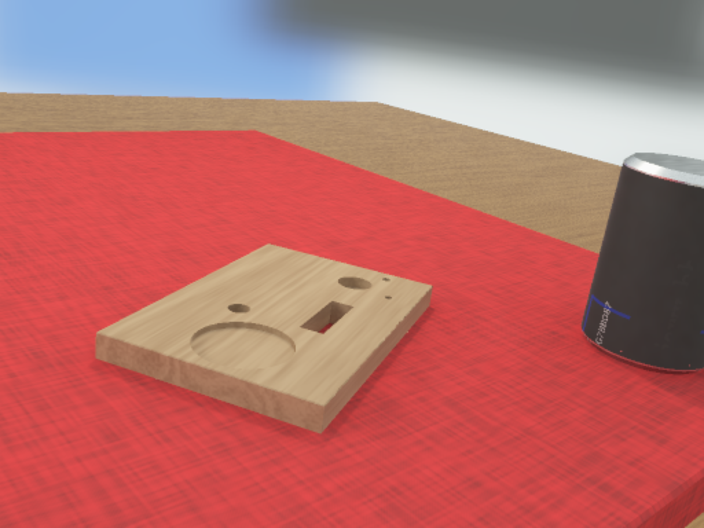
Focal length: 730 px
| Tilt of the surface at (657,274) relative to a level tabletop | 90° |
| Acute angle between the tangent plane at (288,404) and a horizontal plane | 90° |
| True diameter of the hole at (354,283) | 0.020 m |
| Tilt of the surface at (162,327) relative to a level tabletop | 0° |
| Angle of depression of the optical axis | 19° |
